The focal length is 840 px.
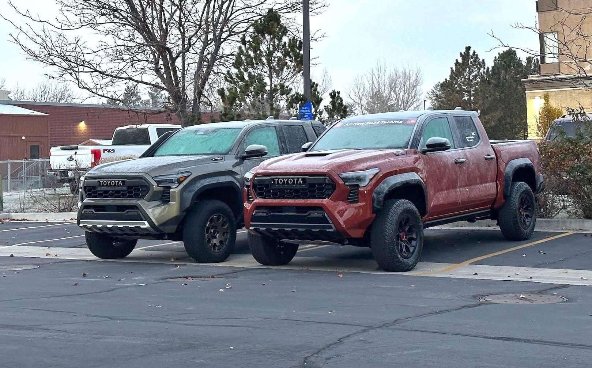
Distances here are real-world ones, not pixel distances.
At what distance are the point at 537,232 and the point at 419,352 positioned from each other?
8.74m

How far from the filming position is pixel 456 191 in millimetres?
11641

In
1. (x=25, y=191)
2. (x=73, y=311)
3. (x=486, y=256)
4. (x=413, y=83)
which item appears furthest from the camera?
(x=413, y=83)

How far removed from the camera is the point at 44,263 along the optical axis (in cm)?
1277

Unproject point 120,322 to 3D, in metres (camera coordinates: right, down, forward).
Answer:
(-1.57, 1.24, 7.53)

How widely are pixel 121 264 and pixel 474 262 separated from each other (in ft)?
16.6

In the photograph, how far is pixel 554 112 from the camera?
3769 centimetres

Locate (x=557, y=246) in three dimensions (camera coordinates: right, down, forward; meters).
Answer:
(3.84, 0.91, 12.41)

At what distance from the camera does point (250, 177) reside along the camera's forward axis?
10.9 m

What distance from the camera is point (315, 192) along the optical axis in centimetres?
1026

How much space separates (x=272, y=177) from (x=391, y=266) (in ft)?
6.05

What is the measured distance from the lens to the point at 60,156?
26.7 m

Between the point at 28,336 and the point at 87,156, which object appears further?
the point at 87,156

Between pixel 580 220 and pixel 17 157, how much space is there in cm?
4174

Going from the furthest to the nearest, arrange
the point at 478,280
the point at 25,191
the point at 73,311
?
the point at 25,191 > the point at 478,280 > the point at 73,311

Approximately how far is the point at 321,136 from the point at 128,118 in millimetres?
43210

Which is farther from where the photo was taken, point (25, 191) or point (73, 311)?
point (25, 191)

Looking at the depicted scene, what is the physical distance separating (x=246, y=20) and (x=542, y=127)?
11339mm

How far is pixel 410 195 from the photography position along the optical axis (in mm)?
11188

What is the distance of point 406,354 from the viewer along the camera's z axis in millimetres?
6051

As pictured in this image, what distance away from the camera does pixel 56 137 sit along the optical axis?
52.5 meters

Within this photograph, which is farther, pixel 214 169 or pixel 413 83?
pixel 413 83

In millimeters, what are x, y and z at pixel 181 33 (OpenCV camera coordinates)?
(-3601, -4751, 26562)
